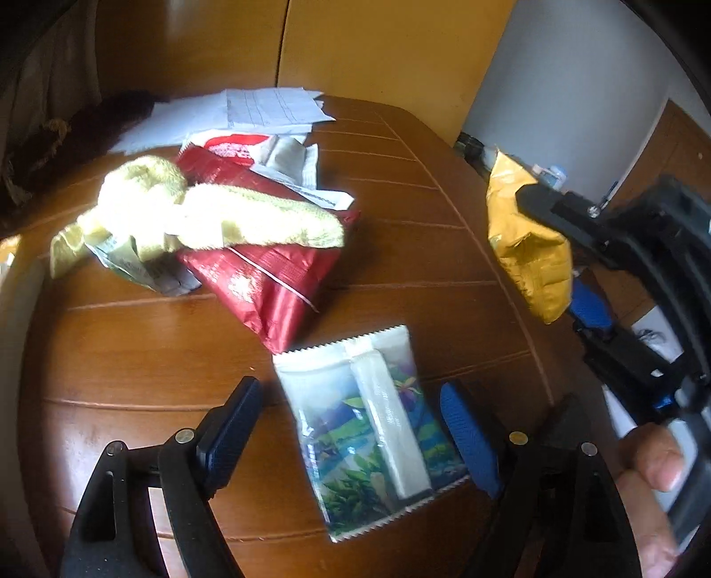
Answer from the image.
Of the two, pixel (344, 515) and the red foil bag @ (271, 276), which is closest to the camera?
Closer: pixel (344, 515)
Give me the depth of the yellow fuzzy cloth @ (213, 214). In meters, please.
Around 0.106 meters.
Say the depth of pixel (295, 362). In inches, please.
4.9 inches, roughly.
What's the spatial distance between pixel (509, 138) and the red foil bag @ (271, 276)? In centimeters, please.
~161.7 centimeters
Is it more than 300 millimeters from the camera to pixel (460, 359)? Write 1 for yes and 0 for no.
0
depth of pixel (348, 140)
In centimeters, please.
Approximately 29.9 centimeters.
